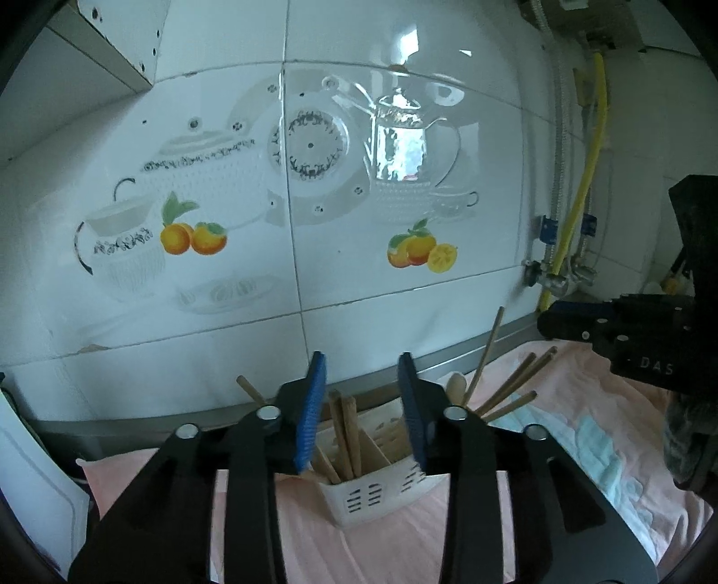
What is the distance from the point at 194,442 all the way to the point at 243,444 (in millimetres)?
16

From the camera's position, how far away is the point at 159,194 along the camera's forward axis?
0.184 m

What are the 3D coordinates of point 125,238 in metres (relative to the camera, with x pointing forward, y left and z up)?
(0.182, 0.217, 0.048)

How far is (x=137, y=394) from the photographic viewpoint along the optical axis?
23.5 centimetres

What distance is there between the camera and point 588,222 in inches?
15.05

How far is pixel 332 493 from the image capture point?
189 mm

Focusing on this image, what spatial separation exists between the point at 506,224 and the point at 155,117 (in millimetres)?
441

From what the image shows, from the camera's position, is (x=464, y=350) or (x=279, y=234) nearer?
(x=279, y=234)

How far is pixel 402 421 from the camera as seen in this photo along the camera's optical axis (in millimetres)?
281

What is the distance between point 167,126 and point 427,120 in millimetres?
259

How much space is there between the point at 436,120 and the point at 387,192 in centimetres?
10.6

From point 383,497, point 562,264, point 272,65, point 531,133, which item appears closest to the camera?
point 272,65

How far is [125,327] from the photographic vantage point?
0.208 meters

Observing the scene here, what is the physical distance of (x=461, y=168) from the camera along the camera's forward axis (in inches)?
11.45

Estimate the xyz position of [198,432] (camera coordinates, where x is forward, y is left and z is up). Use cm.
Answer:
(6.6, 5.0, -4.3)

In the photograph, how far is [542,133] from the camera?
32.1 centimetres

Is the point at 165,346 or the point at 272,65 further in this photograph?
the point at 165,346

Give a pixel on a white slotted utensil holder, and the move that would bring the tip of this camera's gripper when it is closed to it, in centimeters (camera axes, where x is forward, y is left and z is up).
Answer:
[377,492], offset (8.8, -1.6, -16.3)

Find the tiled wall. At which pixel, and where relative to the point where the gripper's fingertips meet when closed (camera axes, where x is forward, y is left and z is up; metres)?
(314,202), offset (0.116, 0.043, 0.116)
